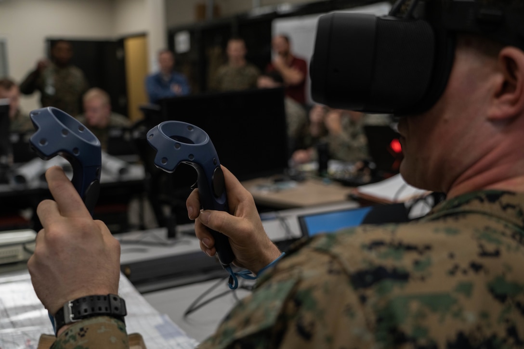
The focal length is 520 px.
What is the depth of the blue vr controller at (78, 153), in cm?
56.4
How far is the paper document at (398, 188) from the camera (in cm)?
193.0
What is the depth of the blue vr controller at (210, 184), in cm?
65.7
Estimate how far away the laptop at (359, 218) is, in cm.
138.1
